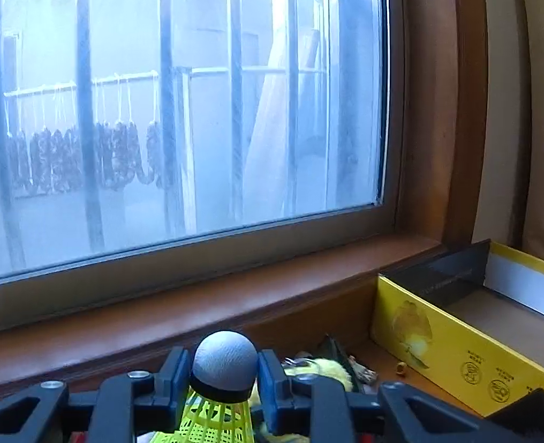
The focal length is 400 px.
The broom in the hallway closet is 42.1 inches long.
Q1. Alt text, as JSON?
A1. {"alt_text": "A black gripper holds a shuttlecock in front of a barred window, with an open yellow box to the right."}

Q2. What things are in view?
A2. Gripper, shuttlecock, window, yellow box, hanging items outside

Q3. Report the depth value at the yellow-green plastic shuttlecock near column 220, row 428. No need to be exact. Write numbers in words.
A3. Five inches

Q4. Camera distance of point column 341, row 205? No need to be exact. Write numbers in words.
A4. Twenty-four inches

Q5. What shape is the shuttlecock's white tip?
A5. It is rounded, like a dome.

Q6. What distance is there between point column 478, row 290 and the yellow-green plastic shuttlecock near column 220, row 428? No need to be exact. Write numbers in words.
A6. Twenty-seven inches

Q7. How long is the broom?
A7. The broom is 42.1 inches long.

